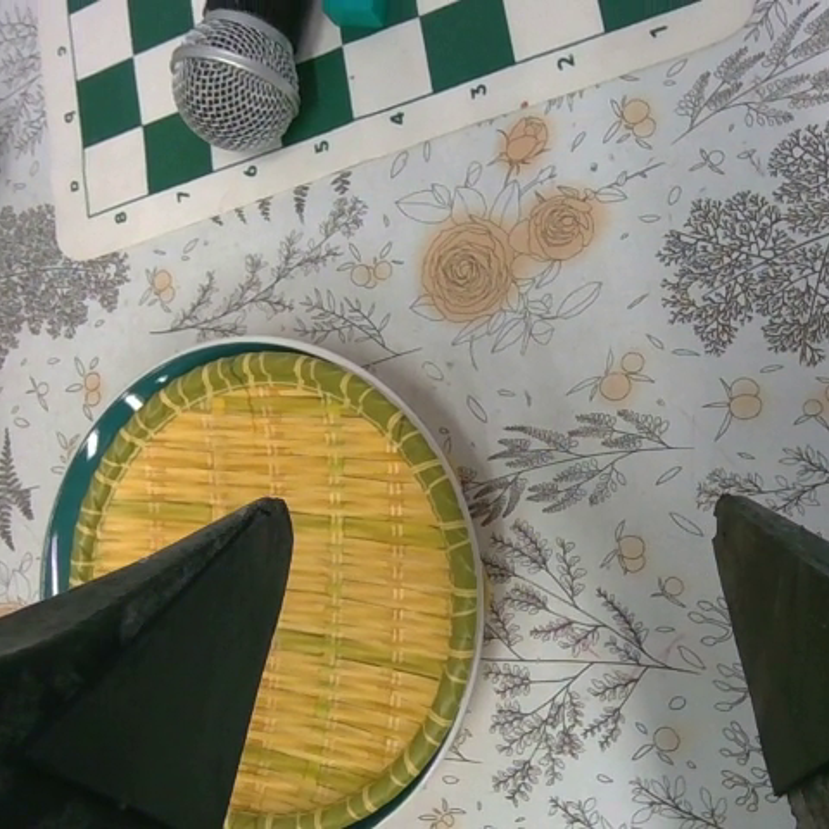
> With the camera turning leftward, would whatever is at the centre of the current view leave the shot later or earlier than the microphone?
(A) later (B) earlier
B
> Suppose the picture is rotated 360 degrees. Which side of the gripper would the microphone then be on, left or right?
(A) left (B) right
A
